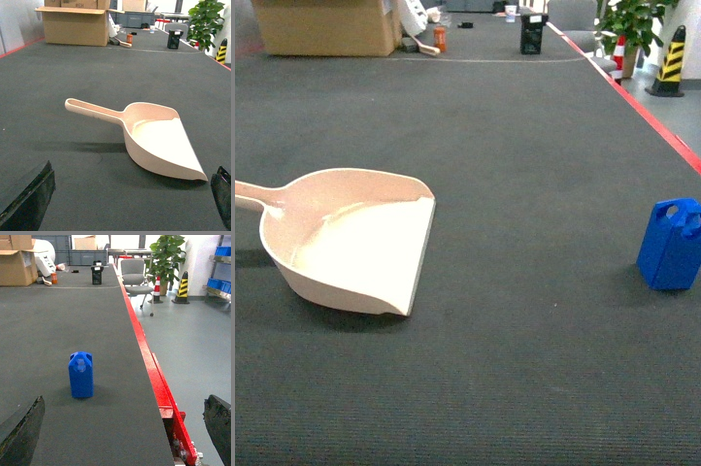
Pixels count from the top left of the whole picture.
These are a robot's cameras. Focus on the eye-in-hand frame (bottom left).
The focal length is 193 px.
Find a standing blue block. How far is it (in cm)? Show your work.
Location: (81, 375)
Endpoints: (69, 375), (93, 374)
Size in the image = √((93 - 69)² + (375 - 374)²) = 24 px
Physical size ≈ 4.6 cm
Depth = focal length × physical size / size in the image = 193 × 4.6 / 24 = 37.0 cm
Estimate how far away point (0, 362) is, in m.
0.536
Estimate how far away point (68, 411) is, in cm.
37.7
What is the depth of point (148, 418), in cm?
36.3
